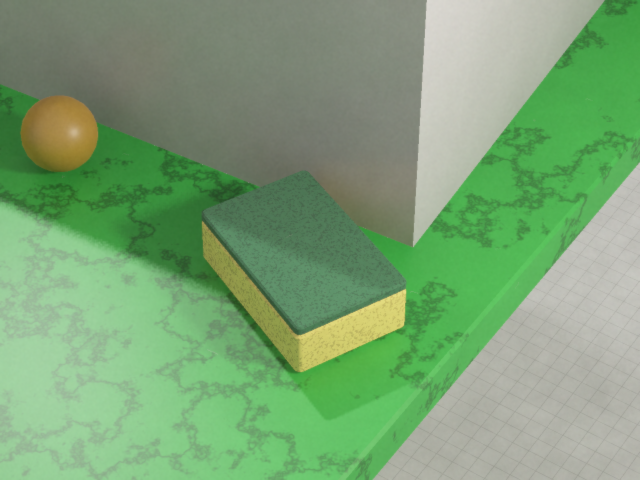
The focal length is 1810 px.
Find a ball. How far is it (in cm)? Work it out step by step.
Location: (59, 133)
Endpoints: (21, 133), (97, 133)
Size in the image = 97 - 21 = 76 px
Real size ≈ 4.2 cm
Distance = focal length × real size / size in the image = 1810 × 4.2 / 76 = 100.0 cm
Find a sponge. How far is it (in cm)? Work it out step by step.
Location: (303, 270)
Endpoints: (248, 312), (356, 225)
Size in the image = √((356 - 248)² + (312 - 225)²) = 139 px
Real size ≈ 7.2 cm
Distance = focal length × real size / size in the image = 1810 × 7.2 / 139 = 93.8 cm
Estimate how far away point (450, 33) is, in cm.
91.1
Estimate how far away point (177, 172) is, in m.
1.02
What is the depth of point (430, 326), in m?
0.94
